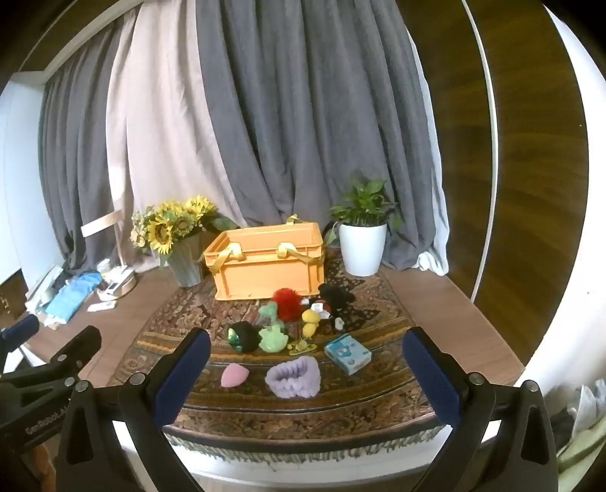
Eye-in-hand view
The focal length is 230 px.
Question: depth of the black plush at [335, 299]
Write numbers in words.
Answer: twenty inches

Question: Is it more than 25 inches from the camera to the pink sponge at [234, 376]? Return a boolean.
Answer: false

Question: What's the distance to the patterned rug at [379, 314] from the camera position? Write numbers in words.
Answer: twenty inches

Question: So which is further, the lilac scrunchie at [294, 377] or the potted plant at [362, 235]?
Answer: the potted plant

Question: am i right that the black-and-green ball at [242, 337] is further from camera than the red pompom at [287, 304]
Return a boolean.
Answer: false

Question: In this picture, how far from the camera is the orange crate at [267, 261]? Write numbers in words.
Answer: twenty-two inches

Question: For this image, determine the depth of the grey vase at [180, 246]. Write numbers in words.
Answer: twenty-four inches

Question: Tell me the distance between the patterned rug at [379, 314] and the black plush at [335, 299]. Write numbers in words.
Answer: four inches

